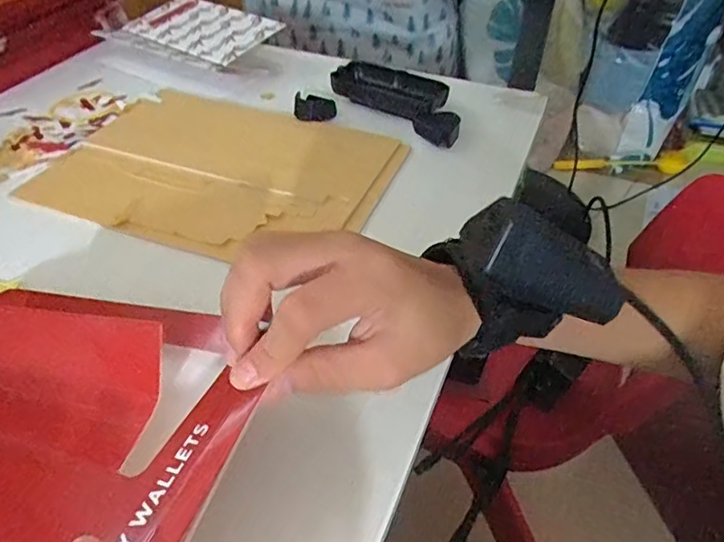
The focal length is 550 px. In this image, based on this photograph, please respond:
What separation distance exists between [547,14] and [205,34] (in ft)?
2.32

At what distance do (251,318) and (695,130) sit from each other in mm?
1596

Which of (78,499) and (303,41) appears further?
(303,41)

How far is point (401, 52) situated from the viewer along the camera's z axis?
1318 mm

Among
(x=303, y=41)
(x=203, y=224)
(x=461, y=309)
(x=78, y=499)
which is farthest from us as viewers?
(x=303, y=41)

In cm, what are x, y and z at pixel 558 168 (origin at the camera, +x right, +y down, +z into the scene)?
(52.8, -27.5, 147.1)

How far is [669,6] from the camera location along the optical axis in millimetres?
1148

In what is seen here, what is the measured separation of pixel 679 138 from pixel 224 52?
1.37 meters

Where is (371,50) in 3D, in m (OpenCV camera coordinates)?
(0.022, -0.536, 1.326)

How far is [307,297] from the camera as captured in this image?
0.19 metres

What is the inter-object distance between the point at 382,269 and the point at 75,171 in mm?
329

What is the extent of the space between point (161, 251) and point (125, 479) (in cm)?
20.7

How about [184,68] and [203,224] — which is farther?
[184,68]

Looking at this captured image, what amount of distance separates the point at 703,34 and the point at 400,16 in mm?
721

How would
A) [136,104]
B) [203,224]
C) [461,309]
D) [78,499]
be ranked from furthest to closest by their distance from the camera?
[136,104] > [203,224] > [461,309] > [78,499]

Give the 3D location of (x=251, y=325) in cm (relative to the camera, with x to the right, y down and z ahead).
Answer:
(-4.2, 2.1, 20.7)

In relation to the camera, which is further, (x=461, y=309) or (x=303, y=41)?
(x=303, y=41)

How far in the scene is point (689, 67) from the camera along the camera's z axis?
1356mm

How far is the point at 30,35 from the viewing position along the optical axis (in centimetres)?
61.1

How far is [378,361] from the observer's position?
21.6cm

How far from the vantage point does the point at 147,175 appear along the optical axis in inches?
16.81

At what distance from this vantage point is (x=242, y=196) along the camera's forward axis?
0.41 m

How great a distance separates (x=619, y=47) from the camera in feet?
4.18
